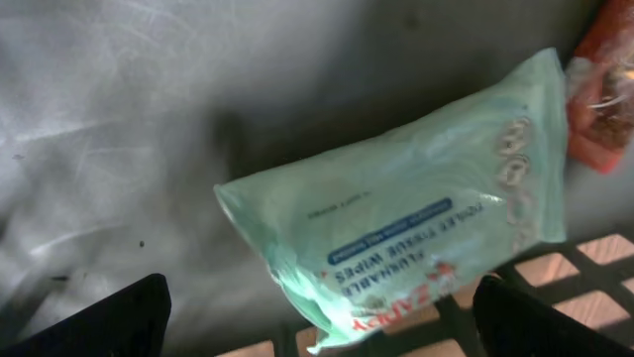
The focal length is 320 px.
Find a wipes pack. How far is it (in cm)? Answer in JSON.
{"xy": [396, 209], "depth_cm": 10.8}
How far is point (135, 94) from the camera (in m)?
0.10
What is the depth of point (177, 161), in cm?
11.4
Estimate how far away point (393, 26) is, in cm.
11.1
